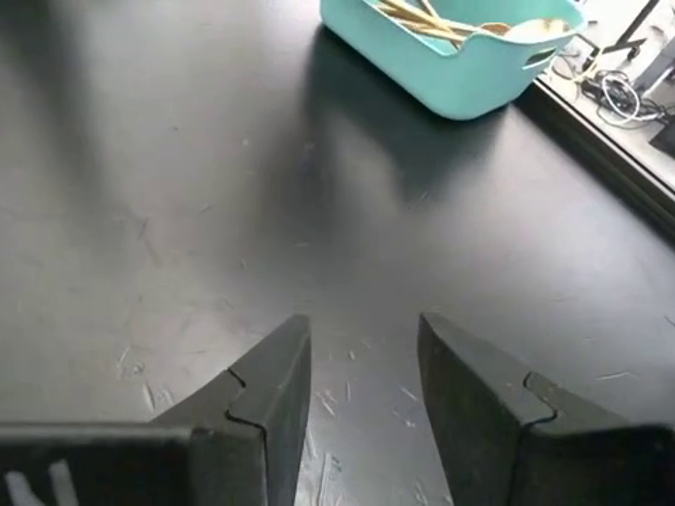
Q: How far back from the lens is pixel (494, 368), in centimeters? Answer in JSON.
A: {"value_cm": 7.6}
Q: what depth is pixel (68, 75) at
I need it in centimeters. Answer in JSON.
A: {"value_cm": 29.4}
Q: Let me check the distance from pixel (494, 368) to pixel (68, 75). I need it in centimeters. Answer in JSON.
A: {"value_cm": 32.9}
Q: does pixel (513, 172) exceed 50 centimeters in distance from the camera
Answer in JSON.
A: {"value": false}
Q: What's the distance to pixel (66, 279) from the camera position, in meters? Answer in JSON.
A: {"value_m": 0.210}
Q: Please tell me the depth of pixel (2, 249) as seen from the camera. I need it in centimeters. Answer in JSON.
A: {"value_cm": 21.0}
